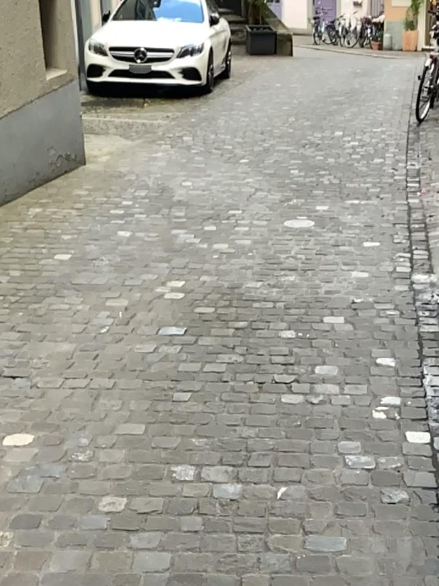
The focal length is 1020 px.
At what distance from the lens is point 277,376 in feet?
12.9

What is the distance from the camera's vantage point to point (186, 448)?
134 inches

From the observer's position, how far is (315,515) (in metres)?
2.98

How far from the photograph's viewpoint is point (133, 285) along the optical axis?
498 cm

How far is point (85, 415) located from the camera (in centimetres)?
366

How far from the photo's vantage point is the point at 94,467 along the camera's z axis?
10.8 feet

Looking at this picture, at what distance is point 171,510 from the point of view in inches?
119
